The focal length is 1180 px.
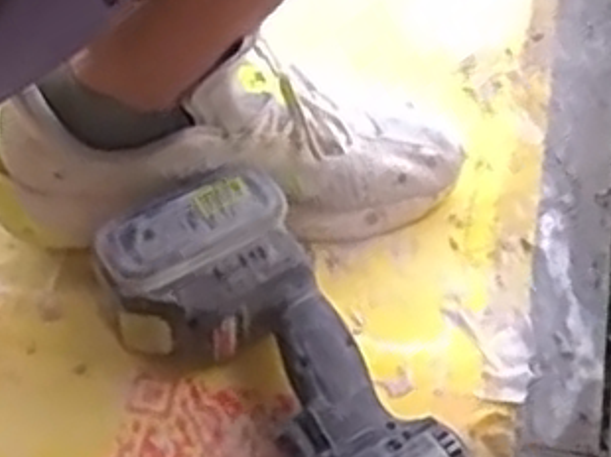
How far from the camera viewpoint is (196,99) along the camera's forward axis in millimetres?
655

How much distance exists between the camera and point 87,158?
68.9 centimetres

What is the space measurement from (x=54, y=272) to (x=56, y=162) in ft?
0.232

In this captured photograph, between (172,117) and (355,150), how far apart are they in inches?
4.72

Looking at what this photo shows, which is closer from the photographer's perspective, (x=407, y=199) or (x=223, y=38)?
(x=223, y=38)

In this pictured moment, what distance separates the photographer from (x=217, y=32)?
24.80 inches

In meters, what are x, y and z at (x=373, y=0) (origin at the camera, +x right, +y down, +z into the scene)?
(0.051, -0.167, 0.878)

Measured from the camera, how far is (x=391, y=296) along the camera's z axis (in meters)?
0.721

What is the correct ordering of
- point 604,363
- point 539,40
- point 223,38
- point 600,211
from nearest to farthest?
point 223,38
point 604,363
point 600,211
point 539,40

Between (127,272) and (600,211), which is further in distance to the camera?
(600,211)

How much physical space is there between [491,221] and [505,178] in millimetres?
39

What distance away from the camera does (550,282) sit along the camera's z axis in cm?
72.8

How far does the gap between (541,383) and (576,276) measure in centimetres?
8.5

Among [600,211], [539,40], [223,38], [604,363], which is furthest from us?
[539,40]

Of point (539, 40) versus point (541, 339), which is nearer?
point (541, 339)

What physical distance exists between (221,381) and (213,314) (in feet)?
0.183

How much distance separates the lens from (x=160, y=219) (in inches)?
25.88

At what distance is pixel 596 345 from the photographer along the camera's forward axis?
702mm

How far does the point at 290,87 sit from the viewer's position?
692mm

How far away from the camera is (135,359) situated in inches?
27.11

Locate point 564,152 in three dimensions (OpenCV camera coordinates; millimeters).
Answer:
(177, -52, 797)

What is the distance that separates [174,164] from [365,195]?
12.0 centimetres

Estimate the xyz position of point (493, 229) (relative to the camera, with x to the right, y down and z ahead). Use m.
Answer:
(0.123, 0.000, 0.762)
